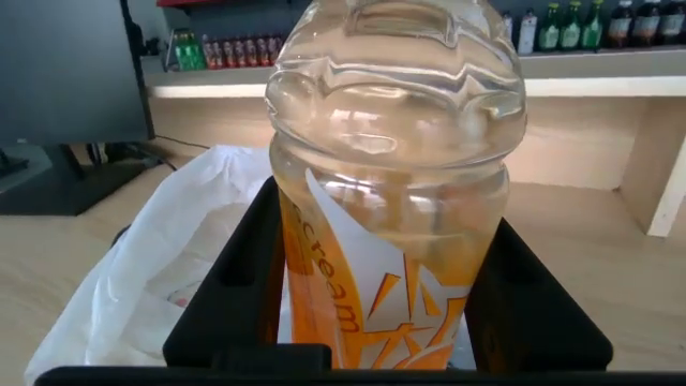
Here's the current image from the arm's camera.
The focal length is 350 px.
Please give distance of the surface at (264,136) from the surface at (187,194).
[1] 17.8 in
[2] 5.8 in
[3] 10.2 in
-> [3]
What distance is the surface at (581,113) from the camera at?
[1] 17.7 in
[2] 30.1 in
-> [1]
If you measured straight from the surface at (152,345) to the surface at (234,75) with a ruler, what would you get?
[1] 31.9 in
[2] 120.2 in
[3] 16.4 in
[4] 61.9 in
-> [3]
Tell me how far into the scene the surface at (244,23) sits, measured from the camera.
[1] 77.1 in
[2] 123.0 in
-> [1]
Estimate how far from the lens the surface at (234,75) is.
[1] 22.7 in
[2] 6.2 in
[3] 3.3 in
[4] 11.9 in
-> [1]
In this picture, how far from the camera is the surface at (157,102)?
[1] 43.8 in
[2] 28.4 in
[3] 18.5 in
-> [2]
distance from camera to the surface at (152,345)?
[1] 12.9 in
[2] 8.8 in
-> [1]
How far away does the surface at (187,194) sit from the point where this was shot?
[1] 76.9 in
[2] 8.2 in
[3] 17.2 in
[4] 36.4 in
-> [3]
